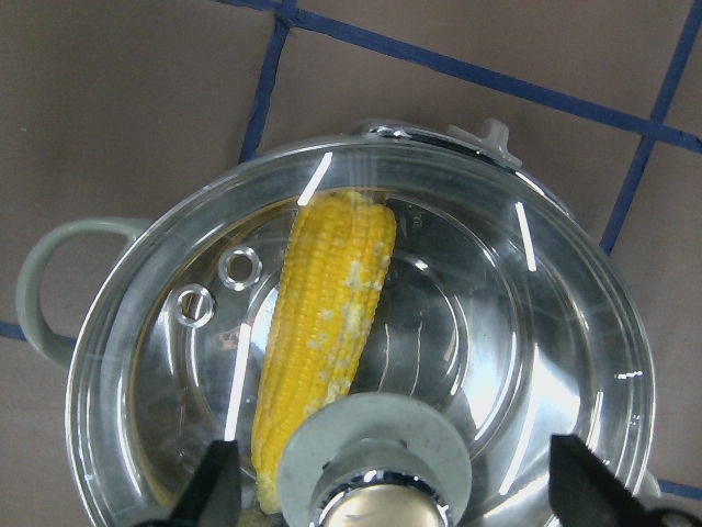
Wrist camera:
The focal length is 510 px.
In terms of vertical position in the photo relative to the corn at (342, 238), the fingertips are further down.
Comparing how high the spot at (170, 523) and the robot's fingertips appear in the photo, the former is lower.
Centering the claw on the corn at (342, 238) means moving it 1.7 cm left and 6.3 cm up.
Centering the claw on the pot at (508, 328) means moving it 7.5 cm right and 1.0 cm up.
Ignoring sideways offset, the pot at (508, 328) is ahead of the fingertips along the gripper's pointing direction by 12.9 cm.
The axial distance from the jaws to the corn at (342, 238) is 7.9 cm.
